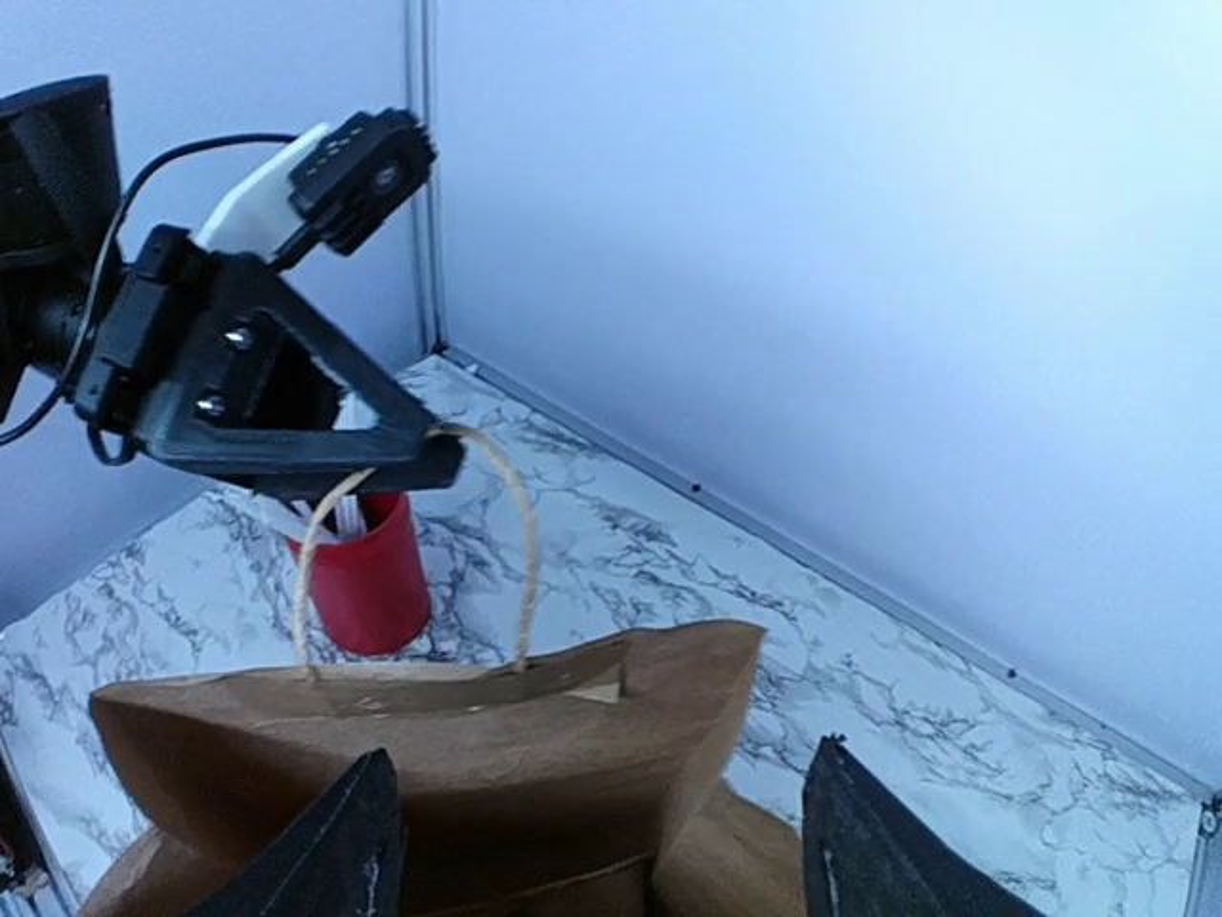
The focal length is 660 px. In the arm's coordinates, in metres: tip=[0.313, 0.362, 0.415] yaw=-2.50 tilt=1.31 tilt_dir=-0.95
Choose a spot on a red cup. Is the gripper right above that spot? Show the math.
Red cup: at (367, 581)
Going straight down, the gripper lands: below the image
Error right in the image ≈ -0.155 m
Error up in the image ≈ 0.259 m
Image right, in the arm's axes = (cos(yaw), sin(yaw)) = (cos(-2.50), sin(-2.50)) = (-0.801, -0.598)
Image up, in the arm's axes = (-sin(yaw), cos(yaw)) = (0.598, -0.801)
Move = error right × image right + error up × image up = -0.155 × (-0.801, -0.598) + 0.259 × (0.598, -0.801) = (0.279, -0.115) m
Goal = tip + move = (0.313, 0.362) + (0.279, -0.115) = (0.592, 0.247) m
Distance to move = √(0.279² + (-0.115)²) = 0.302 m
Lined up (within 0.02 m)? 0.302 ≥ 0.02, so no
